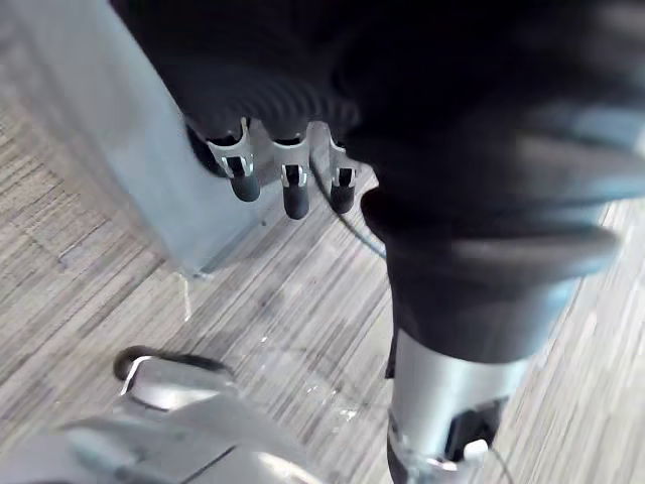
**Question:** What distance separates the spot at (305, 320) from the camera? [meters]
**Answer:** about 0.656 meters

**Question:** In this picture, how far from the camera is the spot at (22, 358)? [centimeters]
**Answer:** about 50.3 centimeters

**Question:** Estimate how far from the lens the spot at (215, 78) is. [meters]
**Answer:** about 0.064 meters

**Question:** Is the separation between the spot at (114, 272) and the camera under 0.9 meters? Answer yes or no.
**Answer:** yes

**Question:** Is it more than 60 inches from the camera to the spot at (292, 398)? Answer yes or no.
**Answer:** no

